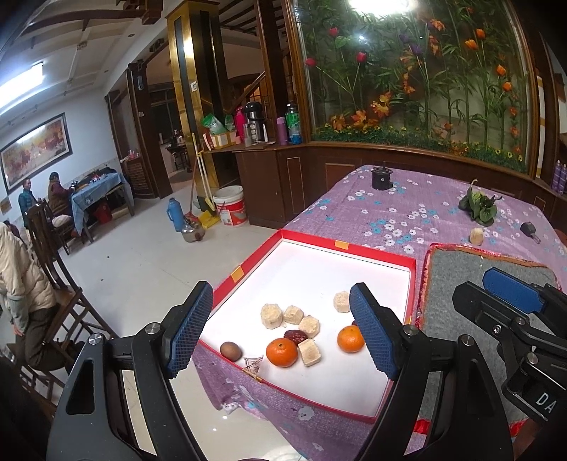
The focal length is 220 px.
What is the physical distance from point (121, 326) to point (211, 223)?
137.9 centimetres

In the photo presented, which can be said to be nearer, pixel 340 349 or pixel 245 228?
pixel 340 349

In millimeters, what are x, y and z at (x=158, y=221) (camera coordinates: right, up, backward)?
(-1578, 135, -2518)

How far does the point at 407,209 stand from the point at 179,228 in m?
2.10

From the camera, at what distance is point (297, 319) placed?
25.4cm

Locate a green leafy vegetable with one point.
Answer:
(478,207)

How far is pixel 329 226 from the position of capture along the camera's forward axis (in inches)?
18.96

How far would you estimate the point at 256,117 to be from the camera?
1.75 metres

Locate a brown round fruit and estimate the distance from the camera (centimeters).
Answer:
(230, 350), 21.9 centimeters

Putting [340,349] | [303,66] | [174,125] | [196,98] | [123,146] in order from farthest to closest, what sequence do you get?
[174,125] > [123,146] > [196,98] > [303,66] > [340,349]

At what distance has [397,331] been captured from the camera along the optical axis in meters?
0.07

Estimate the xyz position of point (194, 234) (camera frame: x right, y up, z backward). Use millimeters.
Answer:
(-823, -26, -1971)

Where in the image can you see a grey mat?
(473,277)

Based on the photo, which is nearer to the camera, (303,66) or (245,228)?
(303,66)

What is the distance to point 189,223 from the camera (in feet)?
6.61

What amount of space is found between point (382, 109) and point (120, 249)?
9.313ft

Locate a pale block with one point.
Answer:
(477, 236)

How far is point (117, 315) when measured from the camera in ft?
3.98

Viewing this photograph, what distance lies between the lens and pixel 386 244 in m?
0.40

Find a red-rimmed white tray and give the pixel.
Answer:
(376, 249)

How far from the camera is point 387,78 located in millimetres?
1041

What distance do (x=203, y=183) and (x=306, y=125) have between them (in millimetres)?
1246

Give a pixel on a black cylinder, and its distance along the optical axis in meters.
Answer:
[382, 179], 0.609 meters
